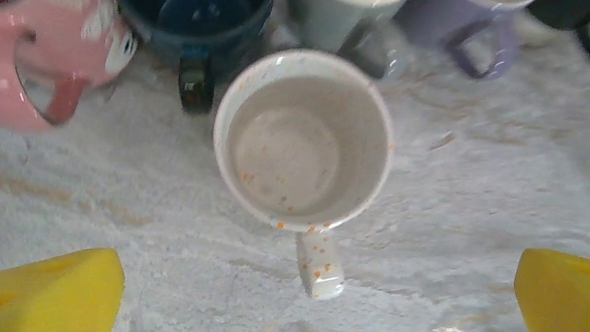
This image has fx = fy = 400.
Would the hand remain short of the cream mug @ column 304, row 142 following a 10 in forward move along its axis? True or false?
False.
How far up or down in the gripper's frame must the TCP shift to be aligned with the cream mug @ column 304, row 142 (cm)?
down 6.5
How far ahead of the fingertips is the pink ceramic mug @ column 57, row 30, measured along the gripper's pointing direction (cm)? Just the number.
12.1
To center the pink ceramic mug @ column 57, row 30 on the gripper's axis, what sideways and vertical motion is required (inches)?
left 5.0 / up 1.2
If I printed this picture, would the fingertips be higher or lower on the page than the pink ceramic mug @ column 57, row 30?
Lower.
